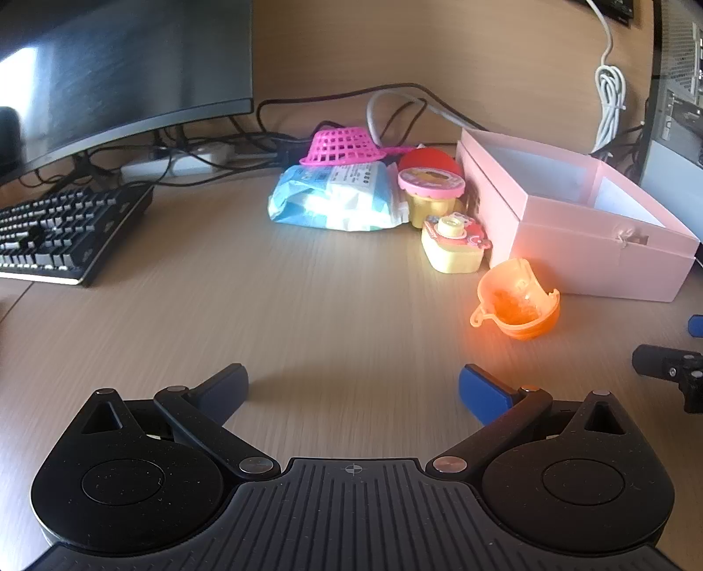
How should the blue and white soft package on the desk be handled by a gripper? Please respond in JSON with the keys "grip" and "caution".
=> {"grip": "Grasp the package gently across its sides.", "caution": "Remove the item resting on top first and avoid squeezing or tearing the wrapper."}
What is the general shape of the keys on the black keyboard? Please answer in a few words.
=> Small and roughly square
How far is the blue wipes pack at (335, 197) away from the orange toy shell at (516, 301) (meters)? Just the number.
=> 0.151
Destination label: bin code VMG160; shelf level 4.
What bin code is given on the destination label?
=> The bin code on the destination label is VMG160.
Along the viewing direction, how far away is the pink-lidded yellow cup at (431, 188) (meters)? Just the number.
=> 0.243
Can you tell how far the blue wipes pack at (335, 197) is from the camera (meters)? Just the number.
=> 0.247
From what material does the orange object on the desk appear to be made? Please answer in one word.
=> Plastic
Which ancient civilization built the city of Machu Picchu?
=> Machu Picchu was built by the Inca civilization.
